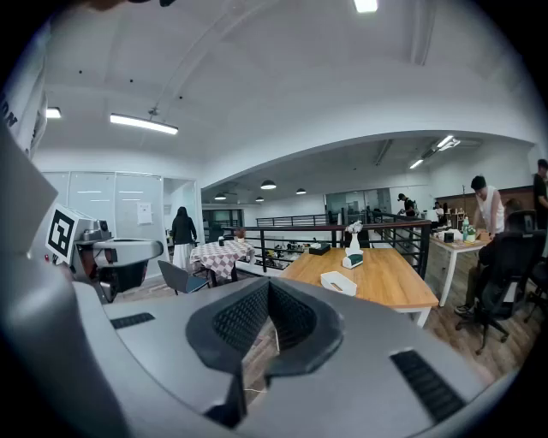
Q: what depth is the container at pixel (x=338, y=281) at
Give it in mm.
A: The camera is 720 mm from the container at pixel (x=338, y=281).
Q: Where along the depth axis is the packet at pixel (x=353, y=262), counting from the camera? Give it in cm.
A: It's 88 cm away.
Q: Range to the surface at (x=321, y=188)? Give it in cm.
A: About 632 cm.
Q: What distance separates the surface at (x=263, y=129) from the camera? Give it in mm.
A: Around 2222 mm.
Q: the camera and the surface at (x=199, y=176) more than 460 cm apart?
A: nope
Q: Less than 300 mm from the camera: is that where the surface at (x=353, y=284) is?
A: nope
